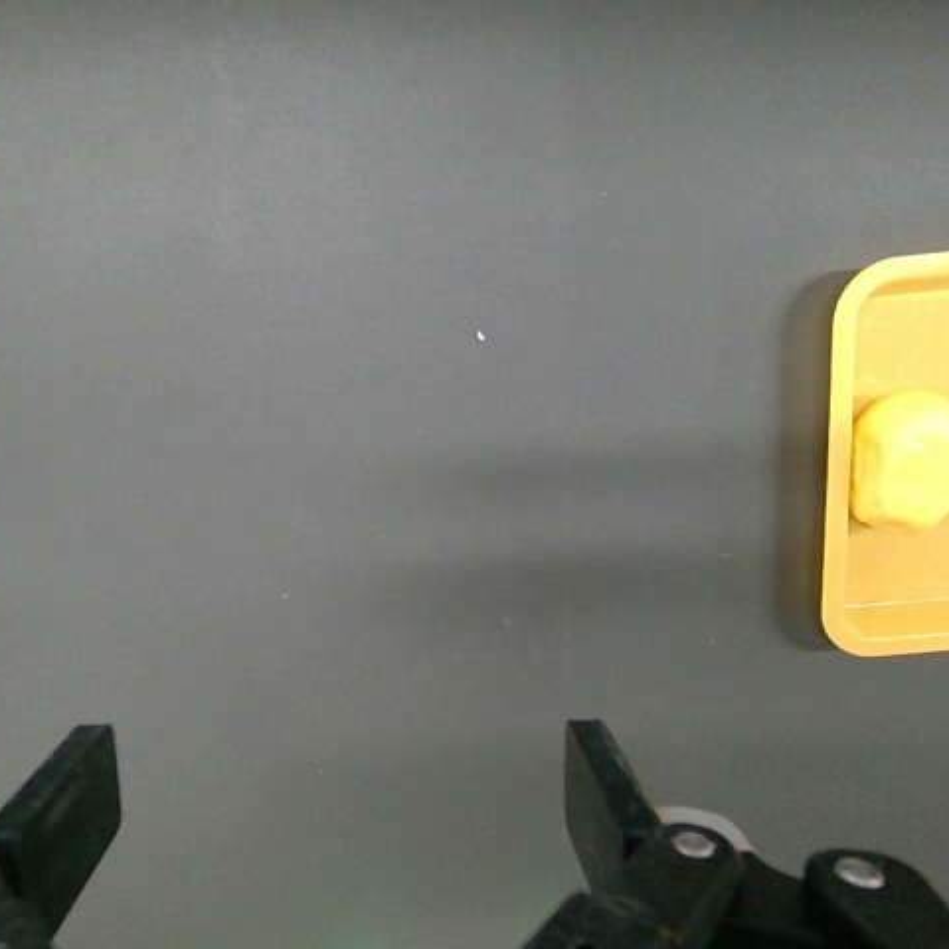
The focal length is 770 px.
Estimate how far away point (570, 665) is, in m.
0.550
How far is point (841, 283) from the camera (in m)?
0.483
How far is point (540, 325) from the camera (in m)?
0.494
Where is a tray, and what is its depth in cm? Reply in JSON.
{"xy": [928, 321], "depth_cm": 48.4}
